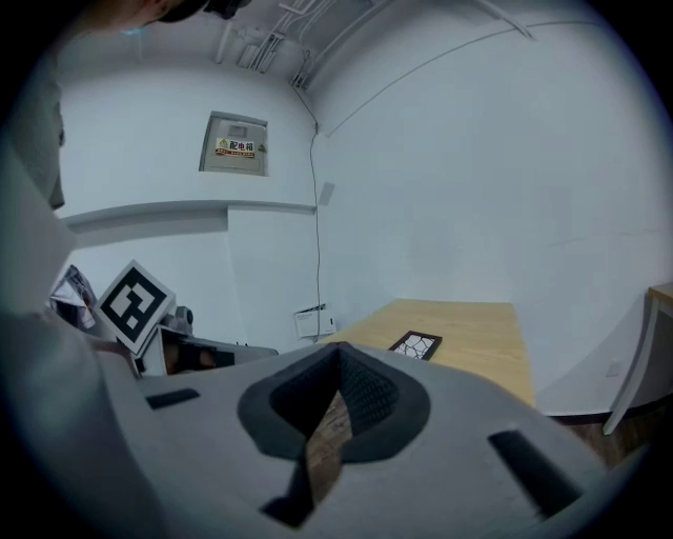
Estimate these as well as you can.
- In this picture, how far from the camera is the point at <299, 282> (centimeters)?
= 112.8
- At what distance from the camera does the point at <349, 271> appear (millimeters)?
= 1170
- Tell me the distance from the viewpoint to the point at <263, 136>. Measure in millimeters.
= 970
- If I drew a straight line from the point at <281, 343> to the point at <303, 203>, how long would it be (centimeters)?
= 102.3
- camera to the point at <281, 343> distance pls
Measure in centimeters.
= 101.3
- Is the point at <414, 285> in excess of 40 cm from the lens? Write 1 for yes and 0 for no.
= 1
